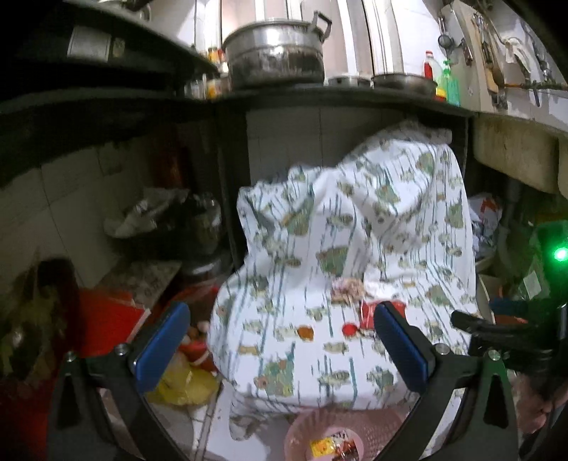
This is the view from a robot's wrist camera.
Seen from the camera, the red wrapper @ (x=367, y=316) lies at a depth of 36.7cm.
Looking through the camera, the yellow bag @ (x=185, y=385) is about 38.4cm away.
Measured from the camera, the farther of the point at (x=138, y=151) and the red cap @ (x=350, y=329) is the point at (x=138, y=151).
The point at (x=404, y=77) appears at a camera distance of 45.9cm.
Looking at the point at (x=435, y=329) and the point at (x=415, y=109), what sits nearer the lens is the point at (x=435, y=329).
The big metal pot @ (x=275, y=53) sits 34.2cm from the camera.
